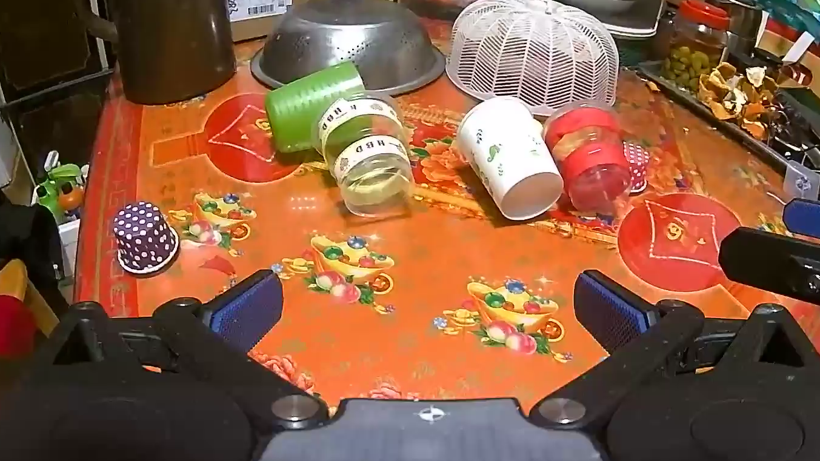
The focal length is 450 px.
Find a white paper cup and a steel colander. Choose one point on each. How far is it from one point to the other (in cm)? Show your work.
White paper cup: at (510, 157), depth ≈ 32.6 cm
Steel colander: at (349, 45), depth ≈ 49.1 cm
Difference in the image plane ≈ 19.8 cm
Depth difference = 49.1 - 32.6 = 16.5 cm
Total distance = √(difference in the image plane² + depth difference²) = √(19.8² + 16.5²) = 25.8 cm
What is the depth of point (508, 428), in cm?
5.5
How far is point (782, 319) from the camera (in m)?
0.077
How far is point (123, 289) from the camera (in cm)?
25.2
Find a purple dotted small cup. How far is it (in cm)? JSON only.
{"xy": [144, 238], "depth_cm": 25.7}
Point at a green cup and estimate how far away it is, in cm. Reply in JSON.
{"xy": [306, 111], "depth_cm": 36.5}
